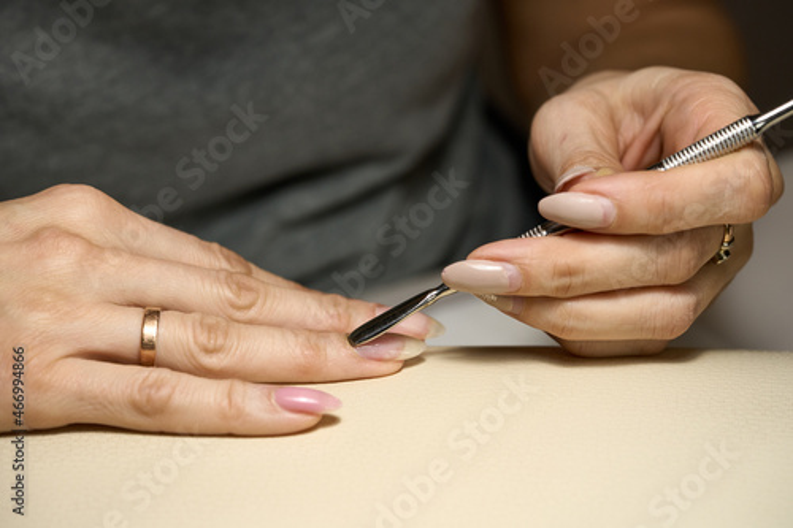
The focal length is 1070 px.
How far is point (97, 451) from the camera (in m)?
0.313
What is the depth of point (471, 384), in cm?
33.7
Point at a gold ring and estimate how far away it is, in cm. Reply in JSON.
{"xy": [149, 335], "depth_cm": 33.5}
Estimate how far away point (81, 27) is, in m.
0.434
